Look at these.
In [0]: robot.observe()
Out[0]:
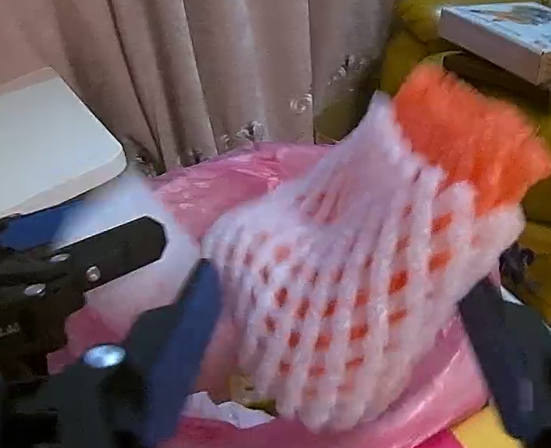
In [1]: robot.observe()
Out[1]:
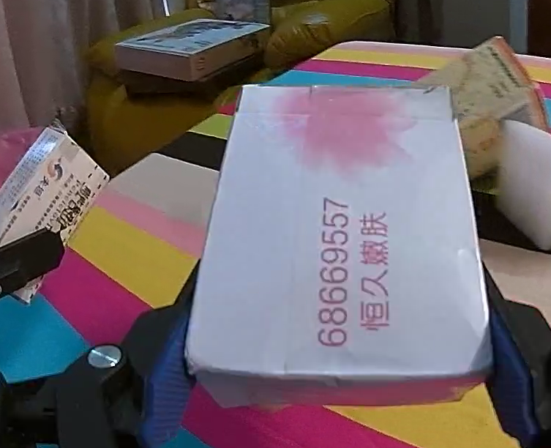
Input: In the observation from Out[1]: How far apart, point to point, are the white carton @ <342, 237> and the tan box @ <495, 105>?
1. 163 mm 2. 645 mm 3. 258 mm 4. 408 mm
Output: 1.
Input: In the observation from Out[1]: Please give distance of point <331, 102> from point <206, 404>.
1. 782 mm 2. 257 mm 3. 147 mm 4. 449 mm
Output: 3.
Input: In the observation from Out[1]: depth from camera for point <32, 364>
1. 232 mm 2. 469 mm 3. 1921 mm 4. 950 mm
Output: 1.
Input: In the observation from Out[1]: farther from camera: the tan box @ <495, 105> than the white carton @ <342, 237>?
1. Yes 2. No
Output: 1.
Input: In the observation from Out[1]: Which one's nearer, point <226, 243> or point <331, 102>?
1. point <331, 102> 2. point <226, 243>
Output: 2.
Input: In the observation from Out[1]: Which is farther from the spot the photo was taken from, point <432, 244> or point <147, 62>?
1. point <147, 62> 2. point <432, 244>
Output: 1.
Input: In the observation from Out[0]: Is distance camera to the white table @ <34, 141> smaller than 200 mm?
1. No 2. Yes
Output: 1.
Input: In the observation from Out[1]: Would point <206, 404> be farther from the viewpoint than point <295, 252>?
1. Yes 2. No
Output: 1.
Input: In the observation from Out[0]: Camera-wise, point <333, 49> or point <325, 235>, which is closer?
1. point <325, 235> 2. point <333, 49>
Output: 1.
